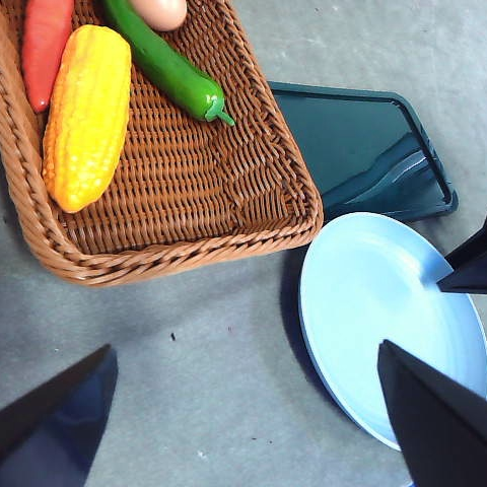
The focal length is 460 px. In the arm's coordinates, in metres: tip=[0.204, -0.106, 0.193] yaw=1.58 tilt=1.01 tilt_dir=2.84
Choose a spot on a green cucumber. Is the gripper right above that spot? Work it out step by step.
Green cucumber: at (165, 63)
Going straight down, the gripper lands at: (109, 456)
Gap right in the picture: about -0.013 m (measured parallel to the ground, though from here the point appears right of the landing spot)
Gap up in the picture: about 0.267 m
Picture right, in the arm's axes = (cos(yaw), sin(yaw)) = (cos(1.58), sin(1.58)) = (-0.009, 1.000)
Picture up, in the arm's axes = (-sin(yaw), cos(yaw)) = (-1.000, -0.009)
Move = gap right * picture right + gap up * picture up = -0.013 * (-0.009, 1.000) + 0.267 * (-1.000, -0.009) = (-0.267, -0.015) m
New position = tip + move = (0.204, -0.106) + (-0.267, -0.015) = (-0.063, -0.121) m
Length of the move = sqrt((-0.267)^2 + (-0.015)^2) = 0.267 m
Lined up (within 0.02 m)? 0.267 >= 0.02, so no
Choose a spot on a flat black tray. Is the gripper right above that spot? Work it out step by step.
Flat black tray: at (353, 133)
Going straight down, the gripper lands at: (109, 456)
Gap right in the picture: about 0.205 m
Gap up in the picture: about 0.332 m
Picture right, in the arm's axes = (cos(yaw), sin(yaw)) = (cos(1.58), sin(1.58)) = (-0.009, 1.000)
Picture up, in the arm's axes = (-sin(yaw), cos(yaw)) = (-1.000, -0.009)
Move = gap right * picture right + gap up * picture up = 0.205 * (-0.009, 1.000) + 0.332 * (-1.000, -0.009) = (-0.334, 0.202) m
New position = tip + move = (0.204, -0.106) + (-0.334, 0.202) = (-0.130, 0.096) m
Length of the move = sqrt((-0.334)^2 + 0.202^2) = 0.390 m
Lined up (within 0.02 m)? 0.390 >= 0.02, so no
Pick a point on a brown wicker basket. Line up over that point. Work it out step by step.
Brown wicker basket: at (161, 259)
Going straight down, the gripper lands at: (109, 456)
Gap right in the picture: about -0.001 m
Gap up in the picture: about 0.088 m
Picture right, in the arm's axes = (cos(yaw), sin(yaw)) = (cos(1.58), sin(1.58)) = (-0.009, 1.000)
Picture up, in the arm's axes = (-sin(yaw), cos(yaw)) = (-1.000, -0.009)
Move = gap right * picture right + gap up * picture up = -0.001 * (-0.009, 1.000) + 0.088 * (-1.000, -0.009) = (-0.088, -0.002) m
New position = tip + move = (0.204, -0.106) + (-0.088, -0.002) = (0.116, -0.108) m
Length of the move = sqrt((-0.088)^2 + (-0.002)^2) = 0.088 m
Lined up before moving (within 0.02 m)? 0.088 >= 0.02, so no
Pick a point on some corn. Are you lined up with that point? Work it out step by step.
Corn: at (87, 114)
Going straight down, the gripper lands at: (109, 456)
Gap right in the picture: about -0.056 m
Gap up in the picture: about 0.173 m
Picture right, in the arm's axes = (cos(yaw), sin(yaw)) = (cos(1.58), sin(1.58)) = (-0.009, 1.000)
Picture up, in the arm's axes = (-sin(yaw), cos(yaw)) = (-1.000, -0.009)
Move = gap right * picture right + gap up * picture up = -0.056 * (-0.009, 1.000) + 0.173 * (-1.000, -0.009) = (-0.172, -0.058) m
New position = tip + move = (0.204, -0.106) + (-0.172, -0.058) = (0.032, -0.164) m
Length of the move = sqrt((-0.172)^2 + (-0.058)^2) = 0.182 m
Lined up (within 0.02 m)? 0.182 >= 0.02, so no
